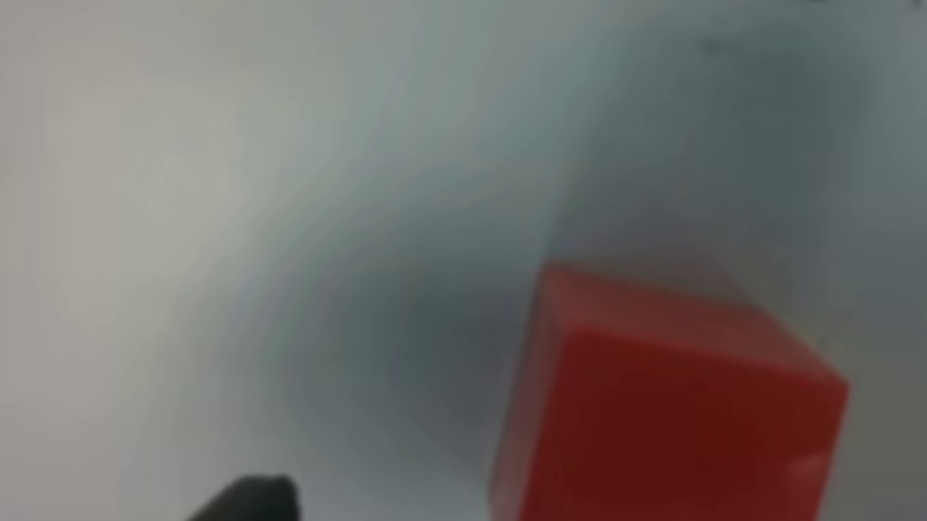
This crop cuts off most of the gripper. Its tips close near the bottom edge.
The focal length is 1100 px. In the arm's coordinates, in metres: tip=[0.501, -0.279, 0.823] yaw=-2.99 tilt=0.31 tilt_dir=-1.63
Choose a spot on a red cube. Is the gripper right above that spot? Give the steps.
Red cube: pixel (668, 487)
Where the gripper would land: (583, 460)
Offset right in the image: about 0.012 m
Offset up in the image: about -0.004 m
Image right, in the arm's axes = (cos(yaw), sin(yaw)) = (cos(-2.99), sin(-2.99)) = (-0.989, -0.151)
Image up, in the arm's axes = (-sin(yaw), cos(yaw)) = (0.151, -0.989)
Move = offset right * image right + offset up * image up = 0.012 * (-0.989, -0.151) + (-0.004) * (0.151, -0.989) = (-0.012, 0.002) m
Target = tip + move = (0.501, -0.279) + (-0.012, 0.002) = (0.489, -0.277) m
Length of the move = sqrt((-0.012)^2 + 0.002^2) = 0.012 m
Lined up (within 0.02 m)? 0.012 < 0.02, so yes
